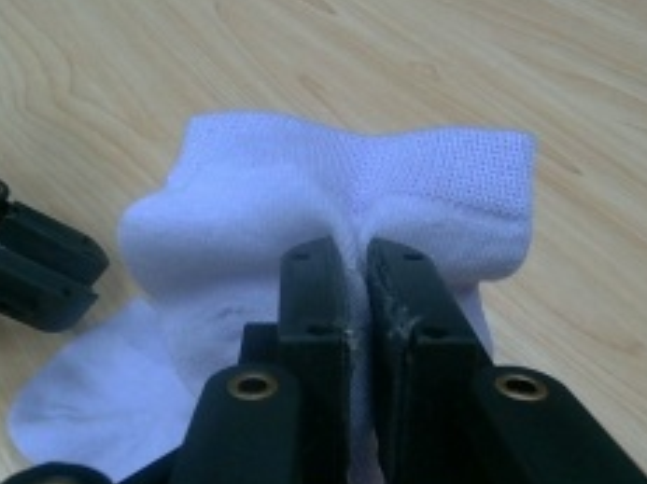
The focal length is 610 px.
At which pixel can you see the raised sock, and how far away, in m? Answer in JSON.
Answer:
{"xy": [315, 194], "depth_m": 0.108}

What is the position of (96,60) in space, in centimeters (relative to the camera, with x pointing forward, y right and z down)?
(35.0, -13.2, -10.6)

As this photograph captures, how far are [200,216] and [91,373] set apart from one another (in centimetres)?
15.5

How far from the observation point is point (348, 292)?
0.319 ft

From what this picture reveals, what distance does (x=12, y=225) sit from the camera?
8.31 inches

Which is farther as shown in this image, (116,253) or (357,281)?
(116,253)

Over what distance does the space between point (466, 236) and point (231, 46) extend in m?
0.28

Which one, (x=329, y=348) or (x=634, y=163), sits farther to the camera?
(x=634, y=163)

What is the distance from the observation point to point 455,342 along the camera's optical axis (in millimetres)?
75

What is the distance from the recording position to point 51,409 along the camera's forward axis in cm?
21.6

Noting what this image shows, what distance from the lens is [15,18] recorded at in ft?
1.23

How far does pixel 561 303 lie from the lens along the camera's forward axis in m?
0.26

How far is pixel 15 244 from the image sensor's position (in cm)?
21.2

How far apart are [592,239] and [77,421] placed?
0.745ft

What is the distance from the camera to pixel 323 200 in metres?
0.11

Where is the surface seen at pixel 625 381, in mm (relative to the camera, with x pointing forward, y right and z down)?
(235, 114, 53)

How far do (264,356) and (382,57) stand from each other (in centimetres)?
29.7

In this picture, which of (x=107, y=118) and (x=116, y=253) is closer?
(x=116, y=253)
